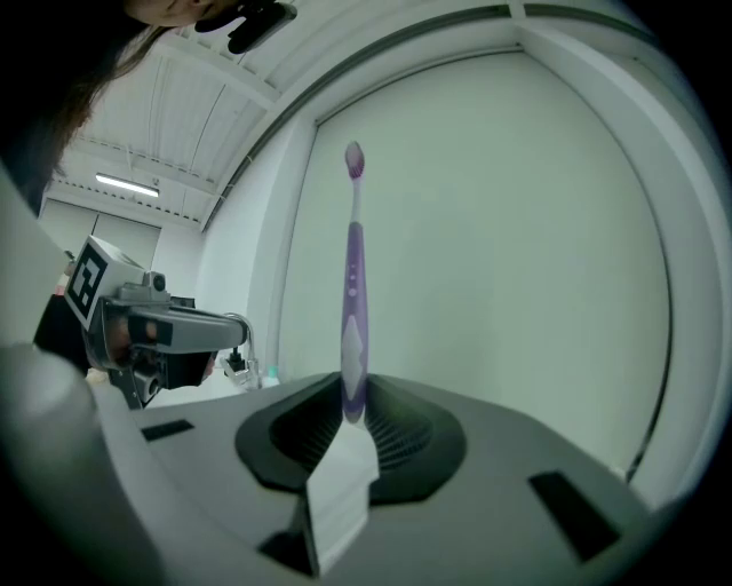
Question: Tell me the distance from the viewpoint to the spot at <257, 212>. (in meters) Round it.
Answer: About 0.84 meters.

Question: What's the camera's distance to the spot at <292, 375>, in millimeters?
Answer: About 717 millimeters.

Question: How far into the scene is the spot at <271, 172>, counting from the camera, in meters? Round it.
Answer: About 0.87 meters.

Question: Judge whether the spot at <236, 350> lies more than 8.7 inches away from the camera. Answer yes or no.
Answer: Yes.

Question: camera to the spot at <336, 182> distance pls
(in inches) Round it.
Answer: About 30 inches.

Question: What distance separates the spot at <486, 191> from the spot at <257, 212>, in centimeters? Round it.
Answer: About 106 centimeters.

